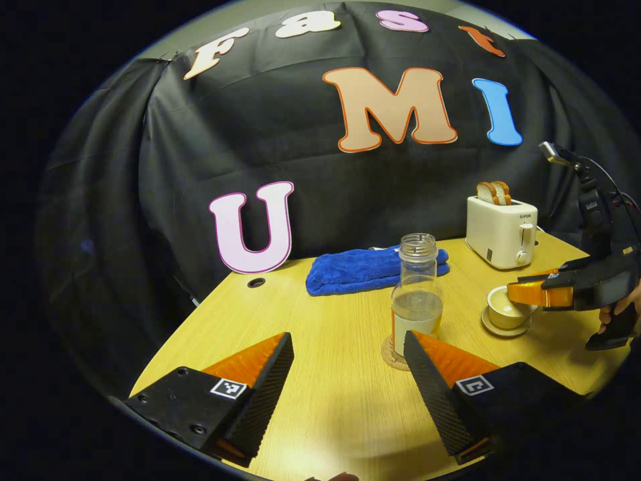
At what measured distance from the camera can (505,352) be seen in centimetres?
17.1

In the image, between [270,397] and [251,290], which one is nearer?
[270,397]

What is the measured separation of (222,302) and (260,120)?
1.869 ft

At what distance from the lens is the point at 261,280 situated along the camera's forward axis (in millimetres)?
589

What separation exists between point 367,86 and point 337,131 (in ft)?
0.572

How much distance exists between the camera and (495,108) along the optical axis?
0.372 metres

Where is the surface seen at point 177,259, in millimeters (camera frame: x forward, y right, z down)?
(683, -549, 78)

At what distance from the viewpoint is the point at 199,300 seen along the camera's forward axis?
0.753m

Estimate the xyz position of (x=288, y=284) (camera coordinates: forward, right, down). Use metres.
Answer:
(0.538, -0.086, 0.129)

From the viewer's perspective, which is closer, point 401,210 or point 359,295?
point 359,295

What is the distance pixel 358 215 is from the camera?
0.594 meters

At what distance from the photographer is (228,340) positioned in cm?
34.9

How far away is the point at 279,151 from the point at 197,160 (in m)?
0.290

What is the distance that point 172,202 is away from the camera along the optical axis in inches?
24.01

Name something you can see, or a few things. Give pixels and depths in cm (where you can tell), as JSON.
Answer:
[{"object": "round cork coaster", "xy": [392, 355], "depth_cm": 24.0}, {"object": "clear water bottle", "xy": [416, 287]}, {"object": "beige teacup", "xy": [508, 308], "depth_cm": 21.1}]

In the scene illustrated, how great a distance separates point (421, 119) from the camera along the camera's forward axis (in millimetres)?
434

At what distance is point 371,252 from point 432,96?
1.804ft

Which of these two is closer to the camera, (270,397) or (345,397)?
(270,397)
